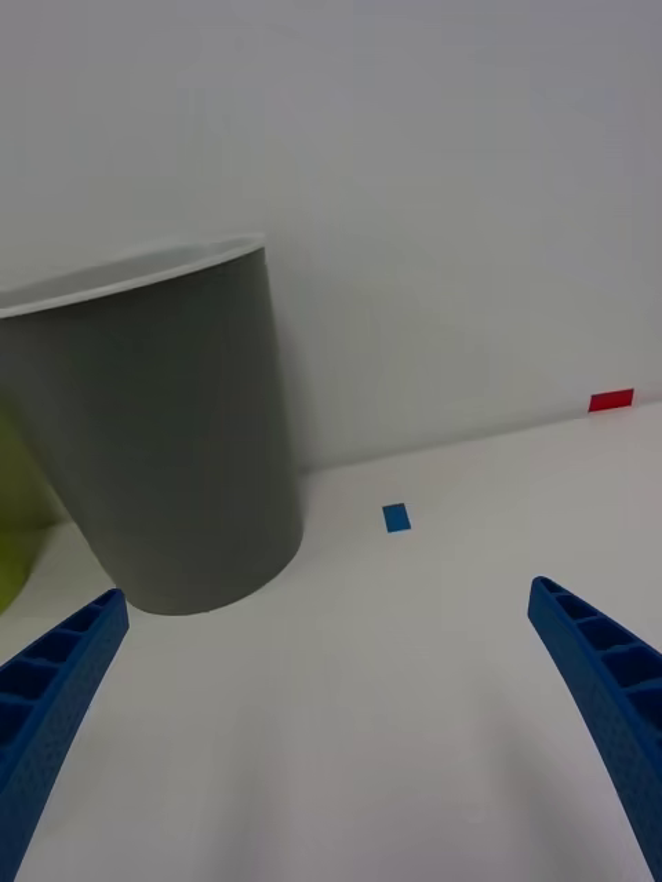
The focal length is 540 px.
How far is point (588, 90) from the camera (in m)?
0.409
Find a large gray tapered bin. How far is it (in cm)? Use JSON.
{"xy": [167, 441], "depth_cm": 31.5}
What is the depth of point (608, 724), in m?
0.102
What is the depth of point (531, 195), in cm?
44.1
